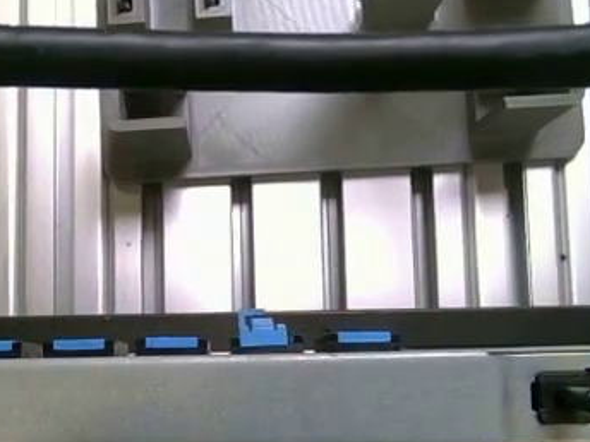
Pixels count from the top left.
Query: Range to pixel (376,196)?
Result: 30.6 cm
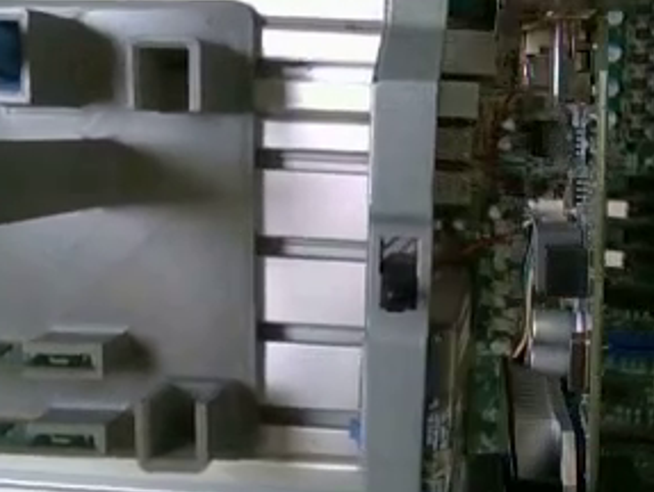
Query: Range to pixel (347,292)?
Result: 41.2 cm
